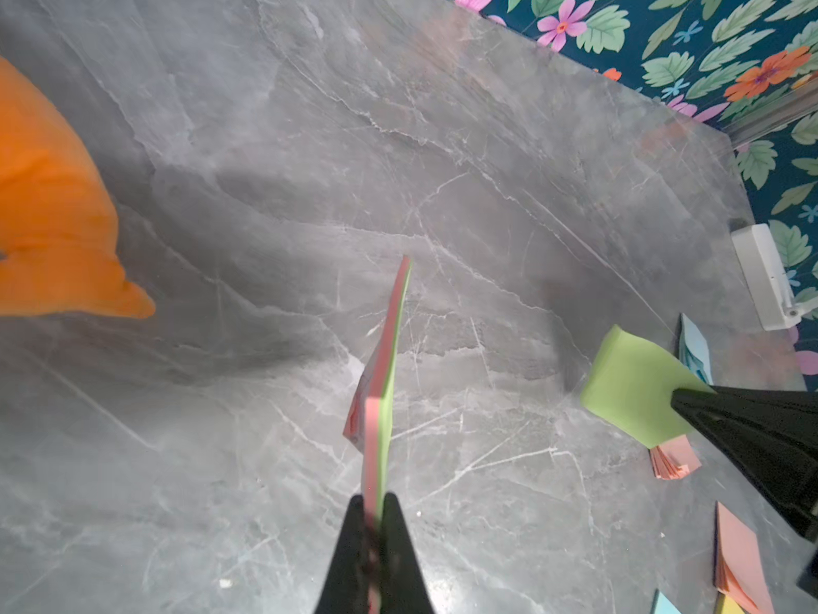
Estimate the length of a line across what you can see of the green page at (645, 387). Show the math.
True size: about 6.2 cm
Edges: (620, 428), (667, 352)
Size in pixels = sqrt((667 - 620)^2 + (428 - 352)^2) = 89 px
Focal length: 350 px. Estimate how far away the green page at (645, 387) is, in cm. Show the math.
Depth = focal length * true size / size in pixels = 350 * 6.2 / 89 = 24.4 cm
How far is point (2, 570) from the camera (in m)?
0.132
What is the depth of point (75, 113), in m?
0.174
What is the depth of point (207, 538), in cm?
16.2
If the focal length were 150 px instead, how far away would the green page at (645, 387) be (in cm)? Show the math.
Depth = focal length * true size / size in pixels = 150 * 6.2 / 89 = 10.4 cm
